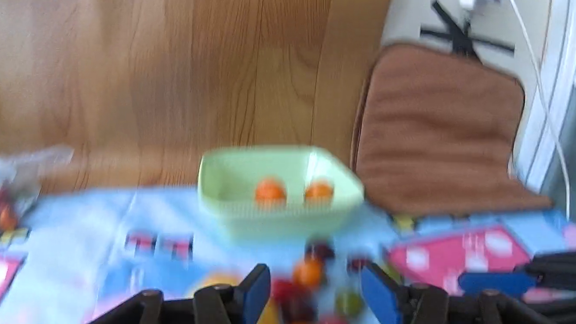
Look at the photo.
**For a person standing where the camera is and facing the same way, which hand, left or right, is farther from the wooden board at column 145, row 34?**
right

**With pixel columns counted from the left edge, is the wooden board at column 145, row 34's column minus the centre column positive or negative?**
negative

